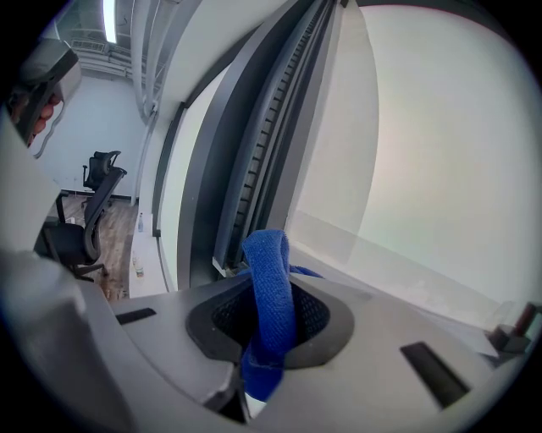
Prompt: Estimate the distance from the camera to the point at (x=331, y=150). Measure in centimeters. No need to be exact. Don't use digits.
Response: Fifteen centimetres.

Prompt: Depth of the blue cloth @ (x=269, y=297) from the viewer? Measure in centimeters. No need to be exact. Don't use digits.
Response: Six centimetres.

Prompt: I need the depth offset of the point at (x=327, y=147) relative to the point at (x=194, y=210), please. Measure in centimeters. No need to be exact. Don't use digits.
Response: Two centimetres.

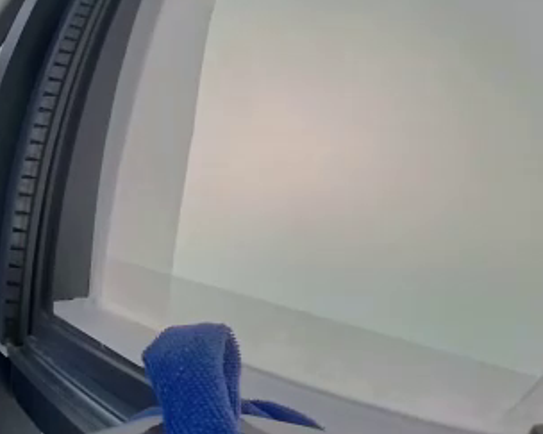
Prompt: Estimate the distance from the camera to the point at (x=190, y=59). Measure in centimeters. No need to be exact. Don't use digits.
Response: Twenty-three centimetres.

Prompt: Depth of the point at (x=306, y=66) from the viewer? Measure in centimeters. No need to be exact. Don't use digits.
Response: Nineteen centimetres.

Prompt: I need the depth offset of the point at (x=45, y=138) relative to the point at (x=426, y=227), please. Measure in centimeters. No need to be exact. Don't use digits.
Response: Three centimetres.

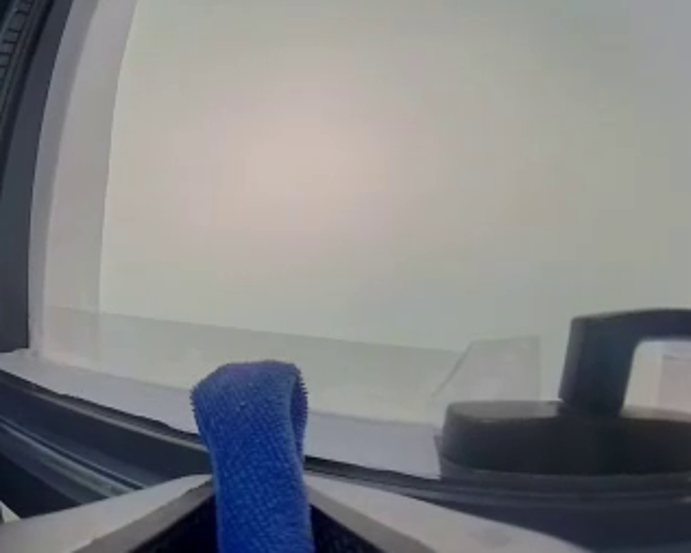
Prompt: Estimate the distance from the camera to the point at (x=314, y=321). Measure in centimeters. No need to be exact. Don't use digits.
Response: Seventeen centimetres.

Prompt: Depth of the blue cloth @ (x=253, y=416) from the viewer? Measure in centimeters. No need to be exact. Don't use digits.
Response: Eight centimetres.

